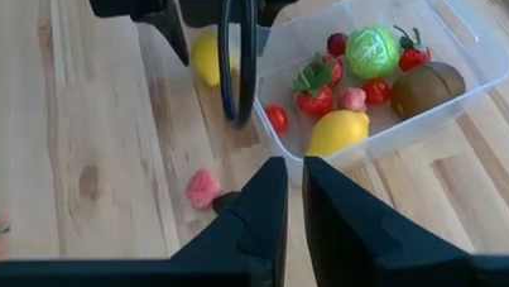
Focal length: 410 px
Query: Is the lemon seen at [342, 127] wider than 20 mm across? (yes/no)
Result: yes
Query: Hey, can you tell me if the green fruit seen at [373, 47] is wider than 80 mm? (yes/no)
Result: no
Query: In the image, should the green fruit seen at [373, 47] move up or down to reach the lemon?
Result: down
